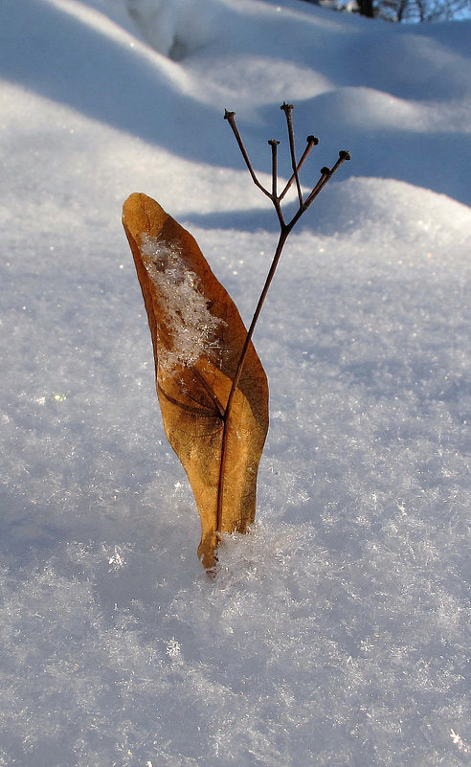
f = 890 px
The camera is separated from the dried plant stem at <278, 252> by 140 millimeters.
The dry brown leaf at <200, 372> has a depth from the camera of 152 millimeters.
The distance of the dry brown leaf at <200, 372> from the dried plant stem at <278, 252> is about 25 millimeters.
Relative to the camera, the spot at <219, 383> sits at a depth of 153 millimeters.
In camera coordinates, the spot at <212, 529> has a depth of 157 millimeters.
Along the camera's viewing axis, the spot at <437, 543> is 166 millimeters out.
